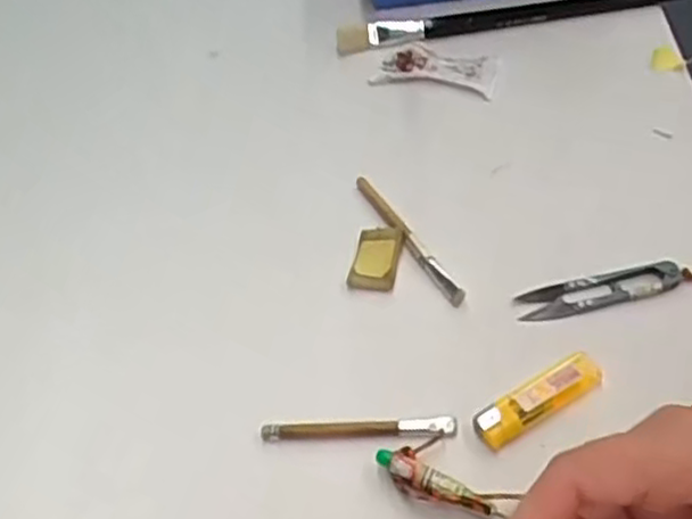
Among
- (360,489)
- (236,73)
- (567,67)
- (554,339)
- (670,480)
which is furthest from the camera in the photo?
(236,73)

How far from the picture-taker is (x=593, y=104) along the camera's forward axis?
598 mm

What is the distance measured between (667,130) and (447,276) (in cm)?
20.6

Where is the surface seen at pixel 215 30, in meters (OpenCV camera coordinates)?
(-0.114, -0.202, 0.719)

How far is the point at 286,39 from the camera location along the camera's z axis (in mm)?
698

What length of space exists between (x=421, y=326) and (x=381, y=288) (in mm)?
36

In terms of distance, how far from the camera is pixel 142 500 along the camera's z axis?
0.467 metres

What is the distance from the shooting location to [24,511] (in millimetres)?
483

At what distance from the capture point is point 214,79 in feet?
2.293

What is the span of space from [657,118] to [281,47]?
1.026 ft

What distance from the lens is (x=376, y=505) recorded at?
1.445 ft

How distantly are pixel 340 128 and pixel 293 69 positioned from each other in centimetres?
7.5

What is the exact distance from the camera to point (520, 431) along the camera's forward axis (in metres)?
0.450

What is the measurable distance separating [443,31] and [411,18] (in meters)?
0.029

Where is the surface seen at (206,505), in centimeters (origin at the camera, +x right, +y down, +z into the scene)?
(-7.8, 13.8, 45.8)

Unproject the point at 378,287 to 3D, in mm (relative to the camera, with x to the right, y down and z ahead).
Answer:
(21, 18, 529)

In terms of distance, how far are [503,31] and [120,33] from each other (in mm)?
357

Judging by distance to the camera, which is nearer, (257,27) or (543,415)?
(543,415)

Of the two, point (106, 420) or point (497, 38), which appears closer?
point (106, 420)

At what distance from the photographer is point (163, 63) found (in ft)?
2.392

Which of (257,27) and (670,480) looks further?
(257,27)

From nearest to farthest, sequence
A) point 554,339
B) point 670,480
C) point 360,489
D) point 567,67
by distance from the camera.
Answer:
1. point 670,480
2. point 360,489
3. point 554,339
4. point 567,67

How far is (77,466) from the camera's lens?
0.497 m
